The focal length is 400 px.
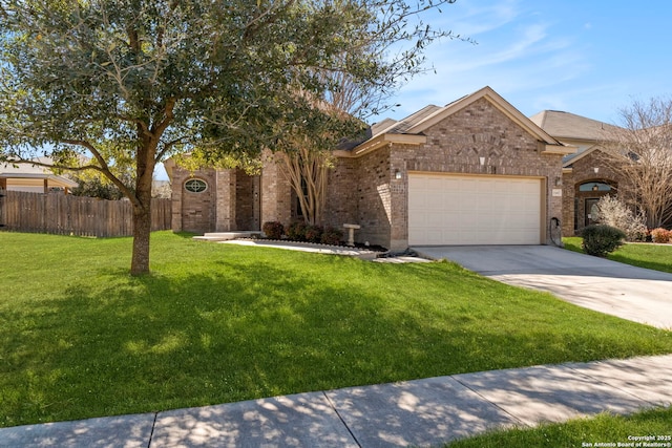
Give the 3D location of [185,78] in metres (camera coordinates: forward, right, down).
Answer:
(5.71, -2.13, -2.06)

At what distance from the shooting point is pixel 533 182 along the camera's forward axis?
1410cm

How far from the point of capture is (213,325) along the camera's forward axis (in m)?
5.19

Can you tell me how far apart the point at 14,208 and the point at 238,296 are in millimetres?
16754

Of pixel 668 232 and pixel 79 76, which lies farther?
pixel 668 232

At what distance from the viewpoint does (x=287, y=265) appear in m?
8.92

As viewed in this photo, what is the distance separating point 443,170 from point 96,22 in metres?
10.1

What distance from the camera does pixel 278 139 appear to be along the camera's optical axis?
629 cm

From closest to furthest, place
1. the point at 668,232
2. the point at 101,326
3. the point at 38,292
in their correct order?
1. the point at 101,326
2. the point at 38,292
3. the point at 668,232

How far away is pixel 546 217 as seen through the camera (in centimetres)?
1406

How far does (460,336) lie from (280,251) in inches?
268

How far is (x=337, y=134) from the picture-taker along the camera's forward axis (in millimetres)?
7305

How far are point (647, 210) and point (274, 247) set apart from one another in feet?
59.5

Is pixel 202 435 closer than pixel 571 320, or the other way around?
pixel 202 435

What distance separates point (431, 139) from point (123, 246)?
401 inches

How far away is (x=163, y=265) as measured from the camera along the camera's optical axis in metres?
8.73

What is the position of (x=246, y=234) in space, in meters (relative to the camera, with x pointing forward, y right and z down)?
(16.02, -3.56, 0.42)

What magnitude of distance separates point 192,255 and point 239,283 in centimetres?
358

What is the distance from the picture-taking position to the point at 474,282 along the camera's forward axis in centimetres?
842

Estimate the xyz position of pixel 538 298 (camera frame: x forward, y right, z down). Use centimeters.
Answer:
(725, 363, 134)

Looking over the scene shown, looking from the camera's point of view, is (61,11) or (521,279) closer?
(61,11)

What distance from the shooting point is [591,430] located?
9.69 feet

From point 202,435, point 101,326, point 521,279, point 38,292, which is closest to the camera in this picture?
point 202,435
